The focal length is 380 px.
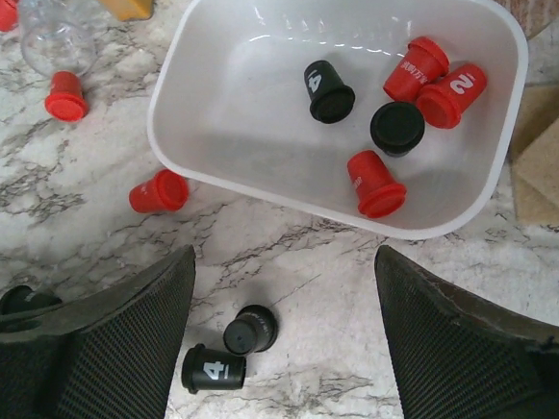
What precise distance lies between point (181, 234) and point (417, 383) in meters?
0.27

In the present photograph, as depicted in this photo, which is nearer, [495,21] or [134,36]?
[495,21]

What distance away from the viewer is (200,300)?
0.32 metres

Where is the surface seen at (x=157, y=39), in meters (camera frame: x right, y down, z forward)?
(-0.123, -0.171, 0.382)

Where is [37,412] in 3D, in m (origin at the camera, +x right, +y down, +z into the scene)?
(-0.039, 0.033, 0.061)

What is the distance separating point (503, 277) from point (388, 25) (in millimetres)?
202

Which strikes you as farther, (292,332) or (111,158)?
(111,158)

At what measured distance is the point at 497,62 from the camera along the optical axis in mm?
246

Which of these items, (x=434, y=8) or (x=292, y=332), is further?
(x=292, y=332)

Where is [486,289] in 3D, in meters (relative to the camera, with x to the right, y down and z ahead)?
(0.146, 0.057, 0.260)

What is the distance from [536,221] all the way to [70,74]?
434 mm

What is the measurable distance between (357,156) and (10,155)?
0.38m

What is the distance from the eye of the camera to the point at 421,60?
0.880 ft

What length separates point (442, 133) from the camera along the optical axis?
28.3 centimetres

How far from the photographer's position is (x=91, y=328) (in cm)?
7.3

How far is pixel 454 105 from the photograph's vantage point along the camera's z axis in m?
0.25

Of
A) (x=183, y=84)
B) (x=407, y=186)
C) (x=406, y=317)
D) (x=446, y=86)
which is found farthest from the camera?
(x=183, y=84)

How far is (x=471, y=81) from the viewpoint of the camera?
0.848ft

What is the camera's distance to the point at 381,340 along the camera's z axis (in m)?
0.28

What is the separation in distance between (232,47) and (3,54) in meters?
0.30

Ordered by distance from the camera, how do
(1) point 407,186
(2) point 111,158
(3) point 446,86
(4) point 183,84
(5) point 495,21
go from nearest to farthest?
(5) point 495,21
(3) point 446,86
(1) point 407,186
(4) point 183,84
(2) point 111,158

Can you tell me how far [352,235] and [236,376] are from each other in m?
0.14

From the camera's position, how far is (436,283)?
102mm
